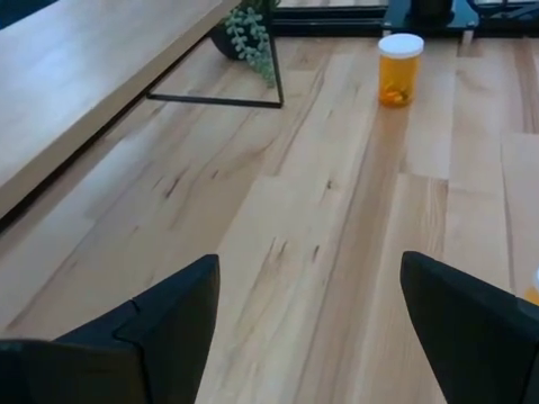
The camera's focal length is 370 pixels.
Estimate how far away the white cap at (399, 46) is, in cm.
37.0
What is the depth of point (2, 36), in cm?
31.3
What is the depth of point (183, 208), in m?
0.346
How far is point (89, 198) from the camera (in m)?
0.376
